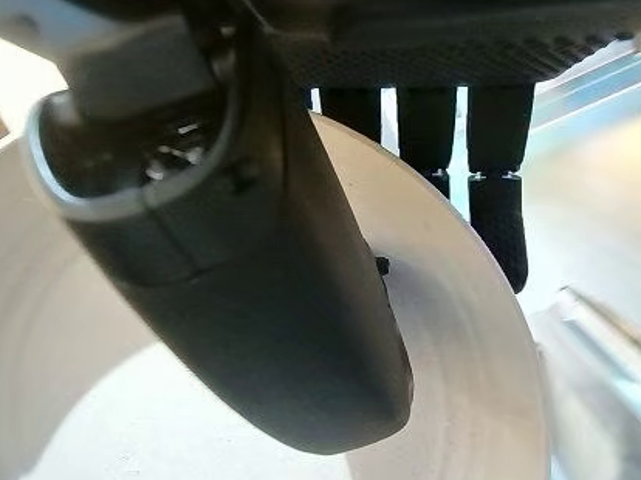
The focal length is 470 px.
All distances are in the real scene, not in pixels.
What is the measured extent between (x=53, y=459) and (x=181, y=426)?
4.2 centimetres

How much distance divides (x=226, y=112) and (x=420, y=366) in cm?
9.7

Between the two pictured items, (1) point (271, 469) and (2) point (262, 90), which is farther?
(1) point (271, 469)

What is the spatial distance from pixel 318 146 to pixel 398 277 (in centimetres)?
6.4

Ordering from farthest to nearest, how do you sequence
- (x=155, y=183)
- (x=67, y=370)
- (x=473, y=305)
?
(x=67, y=370) > (x=473, y=305) > (x=155, y=183)

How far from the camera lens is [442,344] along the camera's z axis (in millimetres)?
122

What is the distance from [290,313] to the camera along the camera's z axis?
0.199 ft

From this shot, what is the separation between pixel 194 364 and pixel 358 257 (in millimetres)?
27

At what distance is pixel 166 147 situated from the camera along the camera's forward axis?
54 millimetres

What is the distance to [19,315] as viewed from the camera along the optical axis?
0.502ft

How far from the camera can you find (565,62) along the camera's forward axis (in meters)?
0.073

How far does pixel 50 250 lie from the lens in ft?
0.476

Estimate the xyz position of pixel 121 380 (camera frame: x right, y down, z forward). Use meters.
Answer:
(-0.062, 0.044, 0.153)

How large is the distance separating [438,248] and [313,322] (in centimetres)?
5.8

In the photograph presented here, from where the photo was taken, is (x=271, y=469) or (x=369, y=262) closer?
(x=369, y=262)

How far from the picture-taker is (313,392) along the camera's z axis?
6.9cm

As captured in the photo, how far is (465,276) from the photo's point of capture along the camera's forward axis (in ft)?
0.363

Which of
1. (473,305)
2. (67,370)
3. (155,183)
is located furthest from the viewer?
(67,370)

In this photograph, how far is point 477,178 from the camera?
5.08 inches

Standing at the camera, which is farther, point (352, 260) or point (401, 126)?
point (401, 126)

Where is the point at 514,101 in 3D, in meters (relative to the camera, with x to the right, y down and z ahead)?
(0.049, -0.035, 0.115)

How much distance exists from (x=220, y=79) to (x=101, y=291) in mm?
117

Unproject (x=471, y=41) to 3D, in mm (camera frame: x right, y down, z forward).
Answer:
(21, -27, 63)
